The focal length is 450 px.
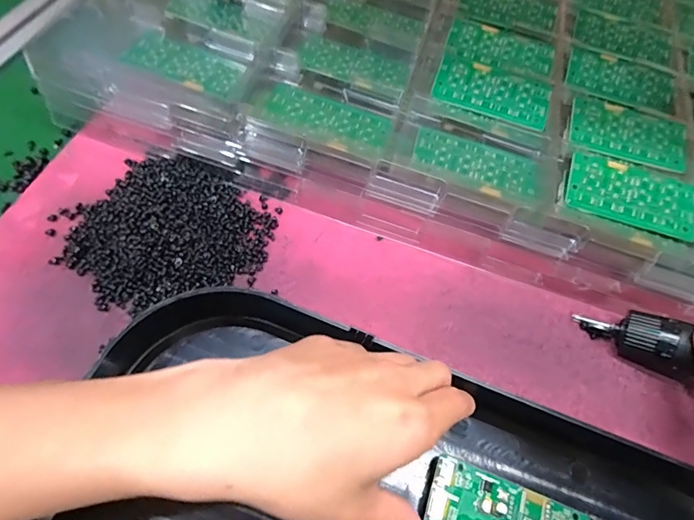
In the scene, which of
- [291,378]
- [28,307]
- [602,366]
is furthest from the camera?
[602,366]

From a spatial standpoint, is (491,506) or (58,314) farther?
(58,314)

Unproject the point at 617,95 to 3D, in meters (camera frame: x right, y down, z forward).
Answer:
(0.238, -0.145, 0.400)

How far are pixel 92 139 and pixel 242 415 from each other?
28.9cm

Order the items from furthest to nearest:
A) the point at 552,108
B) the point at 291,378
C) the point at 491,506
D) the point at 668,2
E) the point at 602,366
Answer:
the point at 668,2
the point at 552,108
the point at 602,366
the point at 491,506
the point at 291,378

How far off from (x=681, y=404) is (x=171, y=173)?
0.403 m

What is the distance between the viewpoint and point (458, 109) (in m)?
0.366

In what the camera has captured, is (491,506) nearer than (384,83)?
Yes

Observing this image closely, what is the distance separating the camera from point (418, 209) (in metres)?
0.327

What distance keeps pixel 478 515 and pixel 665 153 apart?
1.024 ft

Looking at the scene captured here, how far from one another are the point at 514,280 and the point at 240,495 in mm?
260

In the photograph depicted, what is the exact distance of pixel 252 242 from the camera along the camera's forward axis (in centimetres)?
33.1

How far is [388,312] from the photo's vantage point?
0.325 metres

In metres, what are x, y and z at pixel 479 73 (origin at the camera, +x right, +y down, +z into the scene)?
(0.111, -0.155, 0.378)

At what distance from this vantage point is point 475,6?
438mm

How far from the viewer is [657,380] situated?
32.5 cm

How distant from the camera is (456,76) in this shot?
0.377 metres

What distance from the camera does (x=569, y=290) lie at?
1.153 ft

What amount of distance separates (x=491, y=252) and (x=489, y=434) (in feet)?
0.434

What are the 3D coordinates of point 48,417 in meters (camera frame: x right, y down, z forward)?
(-0.118, 0.062, 0.179)

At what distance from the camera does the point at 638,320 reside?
318 mm

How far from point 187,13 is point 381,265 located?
26.3 cm
